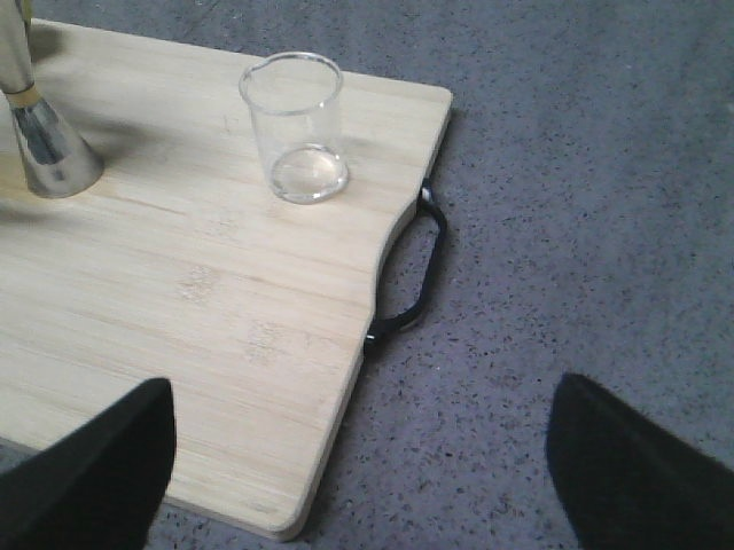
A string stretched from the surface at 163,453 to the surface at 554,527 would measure 16 cm.
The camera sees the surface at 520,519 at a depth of 21 cm.
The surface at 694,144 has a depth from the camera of 35 cm.
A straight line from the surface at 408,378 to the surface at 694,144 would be 24 cm long.
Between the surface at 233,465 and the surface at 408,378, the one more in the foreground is the surface at 233,465.
